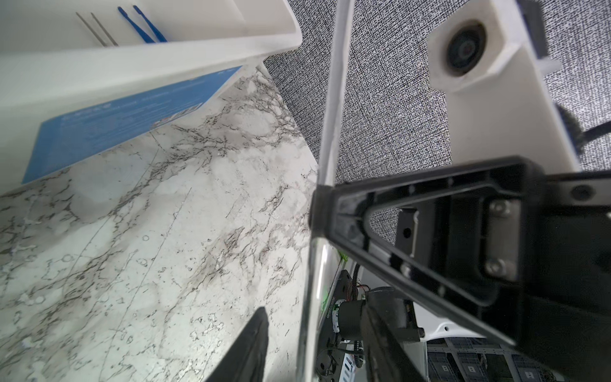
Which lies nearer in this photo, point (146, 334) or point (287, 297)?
point (146, 334)

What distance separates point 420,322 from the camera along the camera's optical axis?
0.32m

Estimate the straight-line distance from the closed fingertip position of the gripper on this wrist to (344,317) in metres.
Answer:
0.34

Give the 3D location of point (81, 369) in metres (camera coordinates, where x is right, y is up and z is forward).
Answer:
(-0.176, -0.122, 0.161)

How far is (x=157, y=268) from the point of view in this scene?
21.7cm

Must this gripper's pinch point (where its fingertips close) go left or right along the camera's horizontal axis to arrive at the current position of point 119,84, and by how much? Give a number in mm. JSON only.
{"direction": "left", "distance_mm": 79}

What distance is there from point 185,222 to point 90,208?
0.08 meters

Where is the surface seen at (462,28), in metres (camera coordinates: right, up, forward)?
(0.070, 0.075, 0.101)

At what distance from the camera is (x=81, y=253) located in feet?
0.59

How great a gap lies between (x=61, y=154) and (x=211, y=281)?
0.563ft

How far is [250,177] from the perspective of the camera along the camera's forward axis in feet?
1.17

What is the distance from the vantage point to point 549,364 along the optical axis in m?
0.07

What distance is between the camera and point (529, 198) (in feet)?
0.26

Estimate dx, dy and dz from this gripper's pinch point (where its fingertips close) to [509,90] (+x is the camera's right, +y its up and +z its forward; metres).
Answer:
(0.090, 0.096, 0.004)

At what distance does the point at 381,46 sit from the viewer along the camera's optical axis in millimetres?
464

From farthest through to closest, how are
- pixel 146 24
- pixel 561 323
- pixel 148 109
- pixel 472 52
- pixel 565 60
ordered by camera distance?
pixel 565 60 > pixel 146 24 > pixel 148 109 > pixel 472 52 > pixel 561 323

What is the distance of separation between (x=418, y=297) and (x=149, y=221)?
0.847 feet

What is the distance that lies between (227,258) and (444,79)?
283 mm

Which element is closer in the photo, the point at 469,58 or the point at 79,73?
the point at 79,73

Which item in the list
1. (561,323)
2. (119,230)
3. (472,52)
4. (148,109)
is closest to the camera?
(561,323)

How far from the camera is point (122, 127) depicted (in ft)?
0.57

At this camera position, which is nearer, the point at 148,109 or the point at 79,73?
the point at 79,73

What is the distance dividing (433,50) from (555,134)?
66mm

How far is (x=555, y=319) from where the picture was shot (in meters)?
0.07

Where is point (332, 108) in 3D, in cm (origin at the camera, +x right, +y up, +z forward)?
(0.6, 2.9, 7.6)

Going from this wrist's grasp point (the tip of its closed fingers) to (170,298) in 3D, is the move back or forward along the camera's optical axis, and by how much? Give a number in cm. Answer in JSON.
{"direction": "forward", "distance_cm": 12.3}

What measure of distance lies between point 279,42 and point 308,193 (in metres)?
0.31
